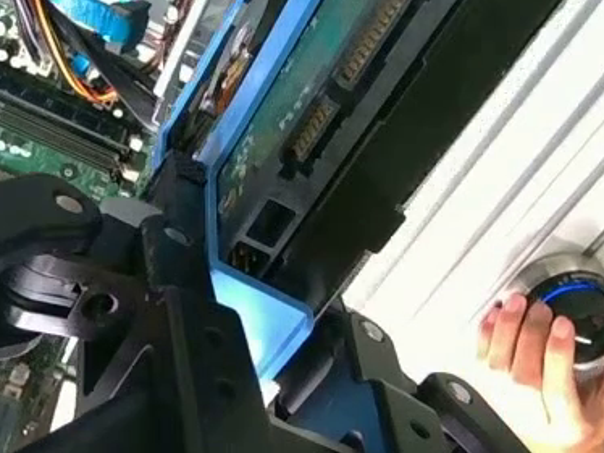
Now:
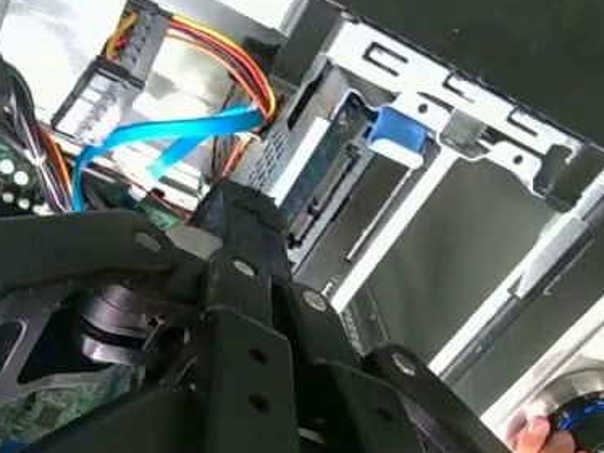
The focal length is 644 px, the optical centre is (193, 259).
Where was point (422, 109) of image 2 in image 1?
out of view
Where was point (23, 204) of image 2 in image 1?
[1, 56]
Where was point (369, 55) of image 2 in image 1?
out of view
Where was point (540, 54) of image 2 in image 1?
out of view
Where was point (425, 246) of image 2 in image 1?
hidden
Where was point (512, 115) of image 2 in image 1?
out of view
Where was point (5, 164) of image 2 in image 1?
out of view
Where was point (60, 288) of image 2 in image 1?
on the gripper
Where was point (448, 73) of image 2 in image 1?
out of view
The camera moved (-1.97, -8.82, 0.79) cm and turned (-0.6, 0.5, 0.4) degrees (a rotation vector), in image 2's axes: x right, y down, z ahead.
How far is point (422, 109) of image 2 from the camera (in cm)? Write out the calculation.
Match in image 1: out of view, so can't triangulate
Estimated depth ≈ 18.6 cm
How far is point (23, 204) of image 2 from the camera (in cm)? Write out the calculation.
Match in image 1: (1, 56)
Lens distortion: small
With the camera's turn undone = (1, 56) rotated by (0.6, -0.5, -0.4) degrees = (-7, 49)
Disparity in y = 49 - 204 = -155 px
Pixels from centre = 49 - 259 = -210 px
Depth = (focal length × move down - pixels from centre × move ahead) / disparity = (644 × (-8.82) - (-210) × 0.79) / (-155) = (-5680.08 - (-165.9)) / (-155) = -5514.18 / (-155) = 35.6 cm
